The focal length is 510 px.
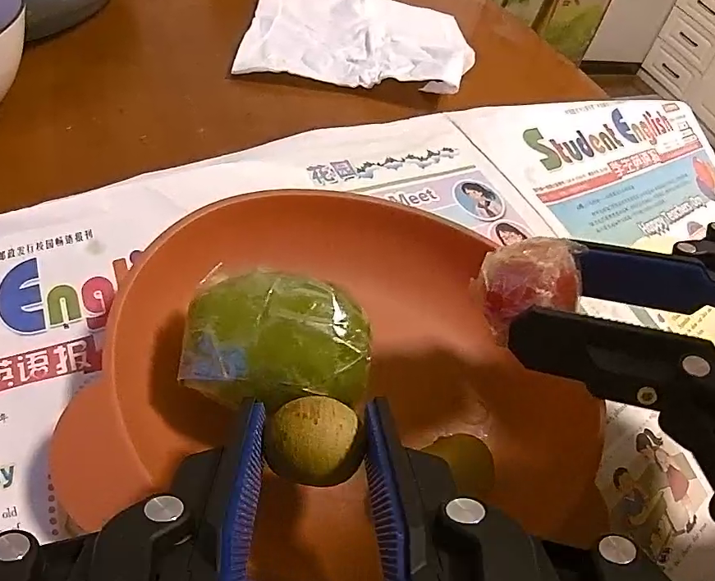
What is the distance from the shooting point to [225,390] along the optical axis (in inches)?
4.98

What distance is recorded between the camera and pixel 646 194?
0.962 feet

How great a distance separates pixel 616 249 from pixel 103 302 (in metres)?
0.170

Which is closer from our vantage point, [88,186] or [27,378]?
[27,378]

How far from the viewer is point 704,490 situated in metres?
0.174

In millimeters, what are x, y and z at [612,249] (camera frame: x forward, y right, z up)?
(143, 80, 13)

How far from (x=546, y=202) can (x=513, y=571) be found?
225 mm

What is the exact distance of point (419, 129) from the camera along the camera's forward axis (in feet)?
0.869

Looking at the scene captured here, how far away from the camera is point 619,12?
6.523 feet

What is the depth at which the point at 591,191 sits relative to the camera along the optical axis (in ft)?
0.902

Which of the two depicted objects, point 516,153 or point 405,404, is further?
point 516,153

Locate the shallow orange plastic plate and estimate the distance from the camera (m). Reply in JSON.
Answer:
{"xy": [394, 255], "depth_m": 0.187}

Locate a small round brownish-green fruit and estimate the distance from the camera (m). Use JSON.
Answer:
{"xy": [313, 440], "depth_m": 0.109}

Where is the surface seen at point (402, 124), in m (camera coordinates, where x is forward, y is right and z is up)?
(0.264, 0.025, 0.090)

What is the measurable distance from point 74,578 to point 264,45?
299mm

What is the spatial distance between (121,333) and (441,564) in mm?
105

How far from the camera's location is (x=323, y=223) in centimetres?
18.1

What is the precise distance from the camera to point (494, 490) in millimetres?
150
